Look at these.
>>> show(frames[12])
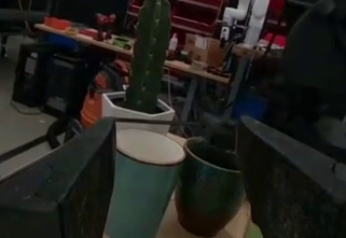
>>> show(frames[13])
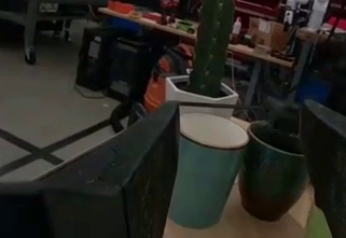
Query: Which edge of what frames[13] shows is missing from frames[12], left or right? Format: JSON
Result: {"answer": "left"}
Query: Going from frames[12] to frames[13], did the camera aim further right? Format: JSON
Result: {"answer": "no"}
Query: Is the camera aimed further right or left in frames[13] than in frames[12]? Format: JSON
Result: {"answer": "left"}
